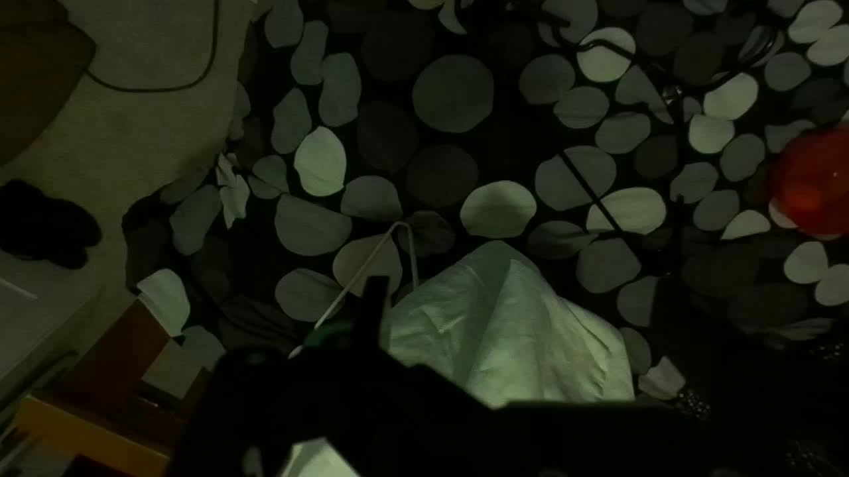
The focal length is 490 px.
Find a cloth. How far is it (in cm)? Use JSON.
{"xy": [420, 116], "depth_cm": 52.9}
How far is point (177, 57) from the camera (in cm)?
120.7
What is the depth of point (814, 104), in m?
0.495
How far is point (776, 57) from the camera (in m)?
0.474
